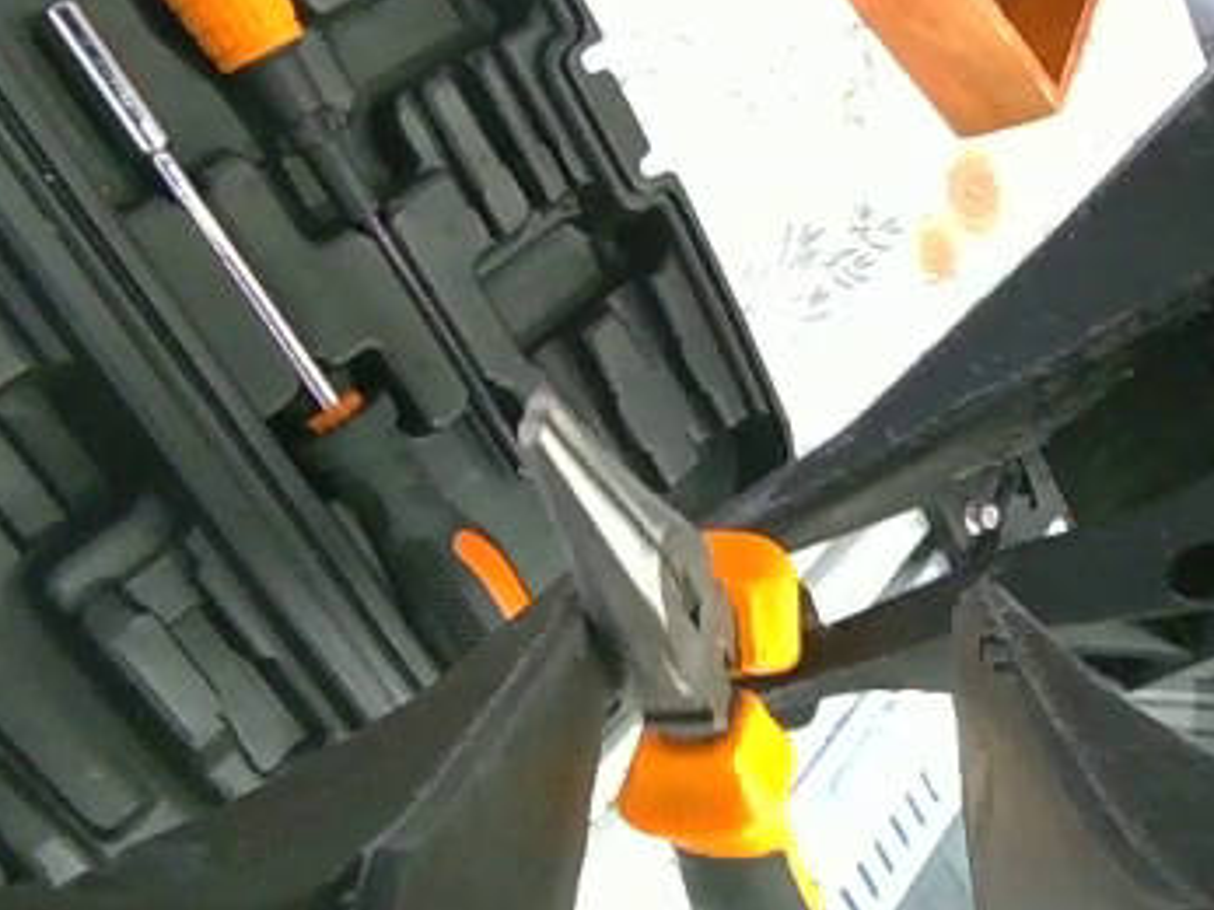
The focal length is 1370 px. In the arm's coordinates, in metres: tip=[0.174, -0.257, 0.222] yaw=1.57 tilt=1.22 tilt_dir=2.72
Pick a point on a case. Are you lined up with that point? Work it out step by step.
Case: pixel (22, 593)
Where the gripper would land if it went straight down: (708, 600)
Offset right in the image ≈ -0.010 m
Offset up in the image ≈ 0.006 m
Image right, in the arm's axes = (cos(yaw), sin(yaw)) = (cos(1.57), sin(1.57)) = (0.001, 1.000)
Image up, in the arm's axes = (-sin(yaw), cos(yaw)) = (-1.000, 0.001)
Move = offset right × image right + offset up × image up = -0.010 × (0.001, 1.000) + 0.006 × (-1.000, 0.001) = (-0.006, -0.010) m
New position = tip + move = (0.174, -0.257) + (-0.006, -0.010) = (0.168, -0.267) m
Length of the move = √((-0.006)² + (-0.010)²) = 0.012 m
Lined up (within 0.02 m)? 0.012 < 0.02, so yes
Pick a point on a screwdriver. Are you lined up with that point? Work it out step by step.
Screwdriver: pixel (460, 586)
Where the gripper would land if it went straight down: (708, 600)
Offset right in the image ≈ 0.077 m (measured in the arm's xy plane; from this camera angle, the point appears left of the landing spot)
Offset up in the image ≈ 0.009 m
Image right, in the arm's axes = (cos(yaw), sin(yaw)) = (cos(1.57), sin(1.57)) = (0.001, 1.000)
Image up, in the arm's axes = (-sin(yaw), cos(yaw)) = (-1.000, 0.001)
Move = offset right × image right + offset up × image up = 0.077 × (0.001, 1.000) + 0.009 × (-1.000, 0.001) = (-0.009, 0.077) m
New position = tip + move = (0.174, -0.257) + (-0.009, 0.077) = (0.165, -0.180) m
Length of the move = √((-0.009)² + 0.077²) = 0.078 m
Lined up (within 0.02 m)? 0.078 ≥ 0.02, so no
